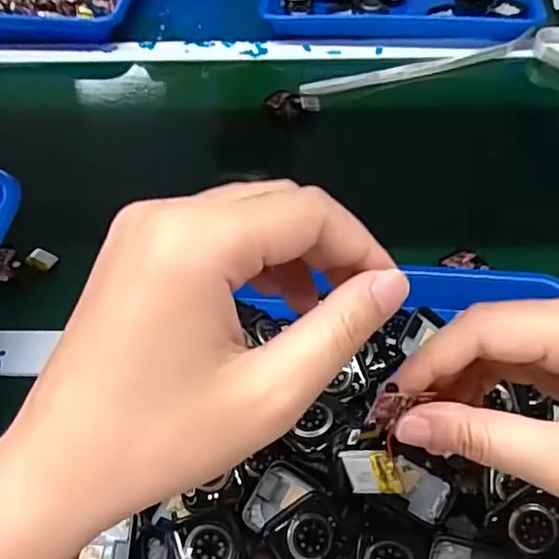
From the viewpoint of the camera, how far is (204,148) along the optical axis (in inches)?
51.59

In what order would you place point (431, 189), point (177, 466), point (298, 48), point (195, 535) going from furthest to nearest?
1. point (431, 189)
2. point (298, 48)
3. point (195, 535)
4. point (177, 466)

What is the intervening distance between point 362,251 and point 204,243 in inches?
2.07

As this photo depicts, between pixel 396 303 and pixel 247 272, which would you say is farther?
pixel 396 303

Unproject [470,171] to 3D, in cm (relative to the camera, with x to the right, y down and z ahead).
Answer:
(69.1, -38.2, 218.1)

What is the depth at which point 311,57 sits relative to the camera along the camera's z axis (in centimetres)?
72.6

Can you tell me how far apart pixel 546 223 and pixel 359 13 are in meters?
1.720

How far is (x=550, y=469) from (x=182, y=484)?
119 mm

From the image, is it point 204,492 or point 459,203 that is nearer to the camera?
point 204,492

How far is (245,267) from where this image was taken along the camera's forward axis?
0.149 m

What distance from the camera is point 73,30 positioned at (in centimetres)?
73.5

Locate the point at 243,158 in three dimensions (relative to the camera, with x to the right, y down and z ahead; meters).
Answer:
(-0.083, -0.266, 1.342)

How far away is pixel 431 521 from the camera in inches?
11.62

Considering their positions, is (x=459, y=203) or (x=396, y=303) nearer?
(x=396, y=303)

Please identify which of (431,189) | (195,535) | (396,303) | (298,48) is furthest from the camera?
(431,189)

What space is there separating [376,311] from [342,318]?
0.042 feet

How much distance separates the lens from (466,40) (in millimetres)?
716

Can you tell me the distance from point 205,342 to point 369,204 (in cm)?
216.7

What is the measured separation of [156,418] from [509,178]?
2.261m

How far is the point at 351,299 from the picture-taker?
16.3 cm

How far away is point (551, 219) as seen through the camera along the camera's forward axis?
2.215 m

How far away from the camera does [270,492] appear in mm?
308

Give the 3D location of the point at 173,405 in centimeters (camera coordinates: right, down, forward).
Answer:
(-2.6, 3.1, 13.6)
